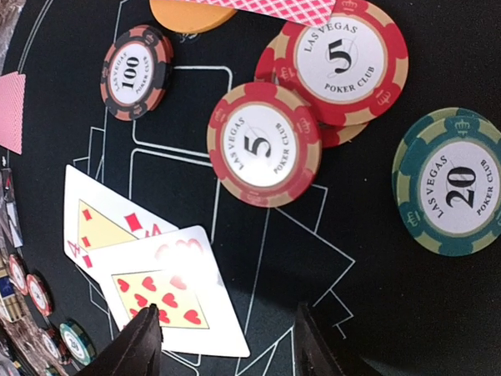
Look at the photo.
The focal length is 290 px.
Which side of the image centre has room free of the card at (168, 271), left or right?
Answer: Right.
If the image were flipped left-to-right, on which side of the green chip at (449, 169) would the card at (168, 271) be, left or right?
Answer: Right.
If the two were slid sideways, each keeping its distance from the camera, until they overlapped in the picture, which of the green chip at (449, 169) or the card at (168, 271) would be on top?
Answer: The green chip.
